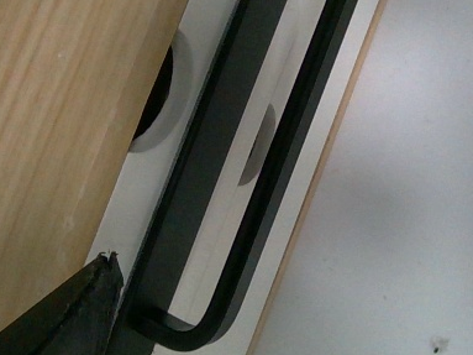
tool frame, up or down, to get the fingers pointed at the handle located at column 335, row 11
up

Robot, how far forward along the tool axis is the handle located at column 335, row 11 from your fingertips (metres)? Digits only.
0.104

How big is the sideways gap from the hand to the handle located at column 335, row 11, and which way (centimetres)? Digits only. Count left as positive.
-1.7

